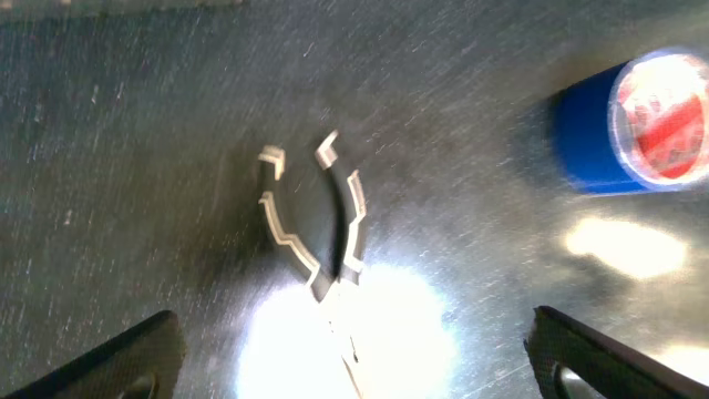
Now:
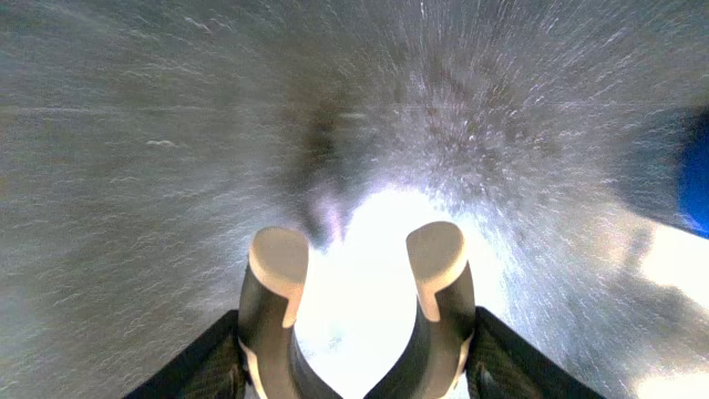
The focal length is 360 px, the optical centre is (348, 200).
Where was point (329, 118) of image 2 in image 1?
[244, 161]
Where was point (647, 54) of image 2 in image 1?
[493, 60]
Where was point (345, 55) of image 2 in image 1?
[245, 103]
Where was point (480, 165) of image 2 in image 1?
[393, 175]
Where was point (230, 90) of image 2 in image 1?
[138, 155]
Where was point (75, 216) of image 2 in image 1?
out of view
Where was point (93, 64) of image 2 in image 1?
out of view
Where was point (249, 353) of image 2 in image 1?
moved
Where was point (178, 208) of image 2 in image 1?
[100, 289]
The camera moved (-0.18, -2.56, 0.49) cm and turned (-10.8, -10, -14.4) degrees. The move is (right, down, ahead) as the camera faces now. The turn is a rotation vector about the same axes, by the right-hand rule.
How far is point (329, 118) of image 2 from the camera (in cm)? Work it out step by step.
Match in image 1: (244, 161)
Lens distortion: small
Without the rotation = (244, 161) rotated by (10.8, 10, 14.4) degrees = (327, 75)
Parallax in y = 75 - 118 = -43 px
Pixels from centre = 75 - 200 = -125 px
Depth = (focal length × move down - pixels from centre × move ahead) / parallax = (360 × (-2.56) - (-125) × 0.49) / (-43) = (-921.6 - (-61.25)) / (-43) = -860.35 / (-43) = 20.0 cm
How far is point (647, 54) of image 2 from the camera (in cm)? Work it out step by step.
Match in image 1: (493, 60)
Lens distortion: small
Without the rotation = (493, 60) rotated by (10.8, 10, 14.4) degrees = (638, 14)
Parallax in y = 14 - 54 = -40 px
Pixels from centre = 14 - 200 = -186 px
Depth = (focal length × move down - pixels from centre × move ahead) / parallax = (360 × (-2.56) - (-186) × 0.49) / (-40) = (-921.6 - (-91.14)) / (-40) = -830.46 / (-40) = 20.8 cm
